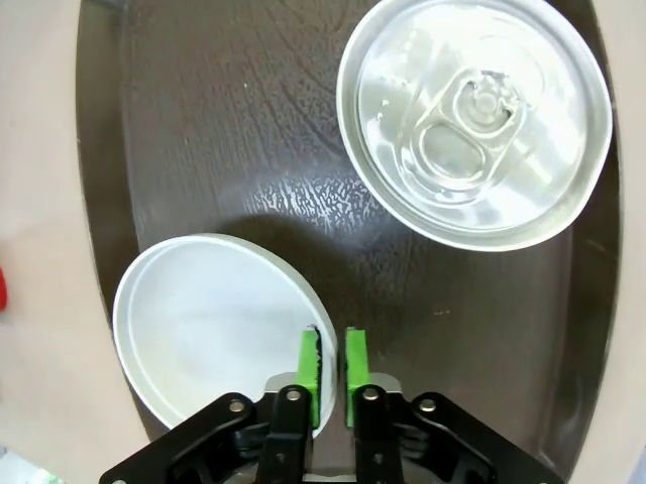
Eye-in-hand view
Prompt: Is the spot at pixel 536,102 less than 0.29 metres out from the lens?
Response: Yes

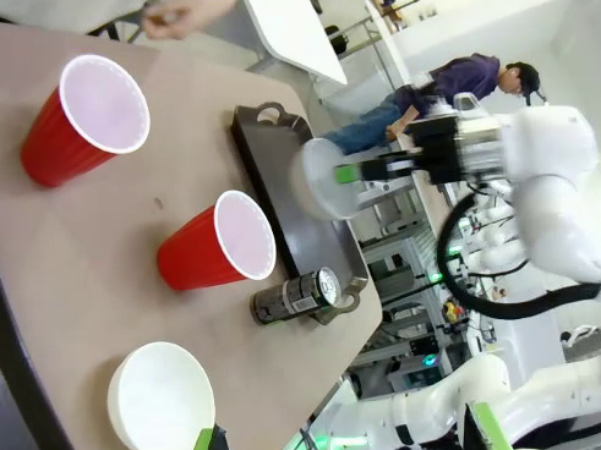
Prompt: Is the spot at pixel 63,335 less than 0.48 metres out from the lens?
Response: Yes

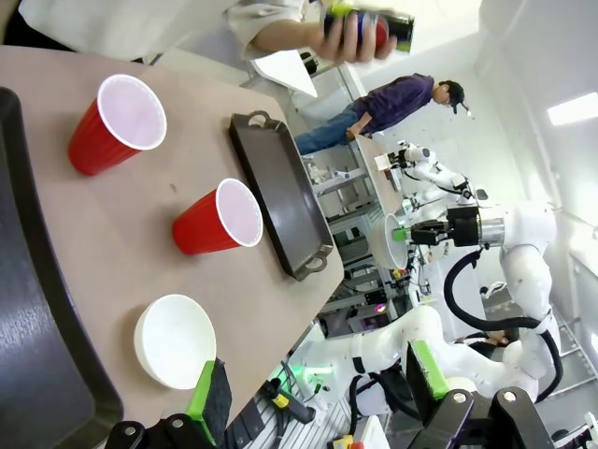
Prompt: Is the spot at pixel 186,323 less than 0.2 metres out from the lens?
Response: No

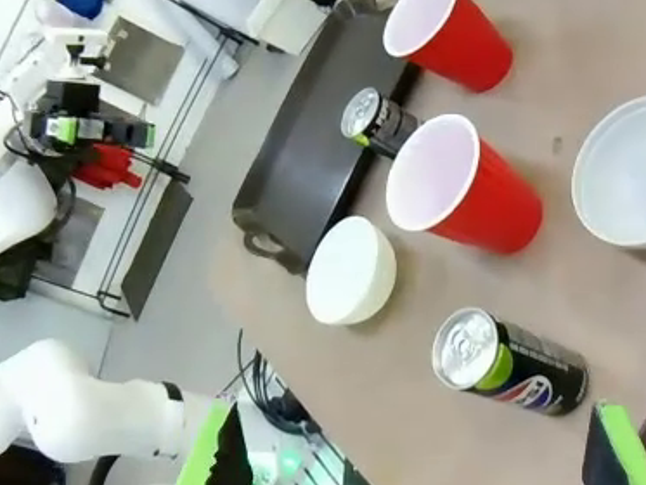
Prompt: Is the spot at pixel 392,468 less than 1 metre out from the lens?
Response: Yes

